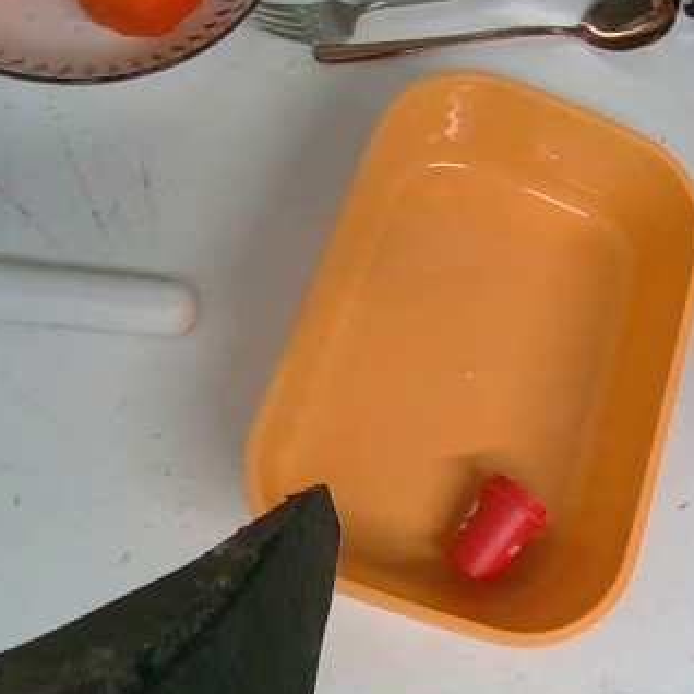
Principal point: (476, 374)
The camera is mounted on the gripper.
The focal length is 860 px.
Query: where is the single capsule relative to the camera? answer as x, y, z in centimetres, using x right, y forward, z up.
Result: (0.8, 37.5, -6.6)
